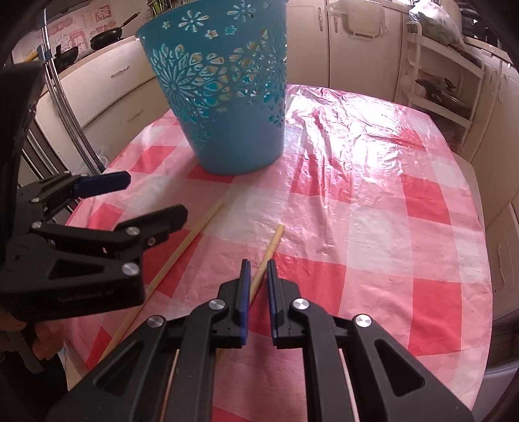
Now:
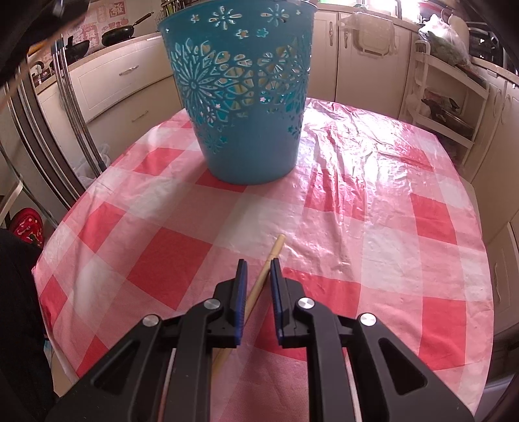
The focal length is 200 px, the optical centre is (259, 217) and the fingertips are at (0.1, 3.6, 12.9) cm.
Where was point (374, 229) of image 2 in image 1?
[360, 210]
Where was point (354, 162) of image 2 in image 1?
[341, 146]
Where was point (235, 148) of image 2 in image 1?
[219, 142]
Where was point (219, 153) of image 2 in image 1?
[205, 147]
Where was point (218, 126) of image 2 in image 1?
[200, 122]
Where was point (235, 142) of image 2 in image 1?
[218, 135]
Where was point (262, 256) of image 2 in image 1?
[249, 242]
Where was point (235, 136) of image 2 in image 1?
[218, 130]
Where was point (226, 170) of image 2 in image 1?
[213, 162]
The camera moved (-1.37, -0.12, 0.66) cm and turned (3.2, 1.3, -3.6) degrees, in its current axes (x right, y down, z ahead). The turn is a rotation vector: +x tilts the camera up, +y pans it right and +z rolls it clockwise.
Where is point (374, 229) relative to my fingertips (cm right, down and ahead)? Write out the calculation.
In image 1: (360, 210)
Lens distortion: too large to triangulate
Depth ≈ 14.2 cm
Right of the camera ≈ 9.3 cm
Down from the camera ≈ 0.9 cm
From the fingertips = (right, down, depth) − fingertips = (9.3, 0.9, 14.2) − (0.1, 3.6, 12.9) = (9.2, -2.7, 1.3) cm
Would the fingertips close on that exact spot? no
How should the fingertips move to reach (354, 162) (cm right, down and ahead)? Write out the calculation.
In image 1: (341, 146)
Lens distortion: large, but it mostly cancels out here
Without the rotation = (341, 146) rotated by (-3.2, -1.3, 3.6) degrees = (338, 164)
Disparity in x = 338 − 354 = -16 px
Pixels from centre = 338 − 259 = 79 px
Depth = (focal length × move right − pixels from centre × move ahead) / disparity = (200 × (-1.37) − 79 × 0.66) / (-16) = (-274 − 52.14) / (-16) = -326.14 / (-16) = 20.4 cm
Right of the camera ≈ 10.8 cm
Down from the camera ≈ -6.2 cm
From the fingertips = (right, down, depth) − fingertips = (10.8, -6.2, 20.4) − (0.1, 3.6, 12.9) = (10.7, -9.8, 7.5) cm
Would the fingertips close on that exact spot? no
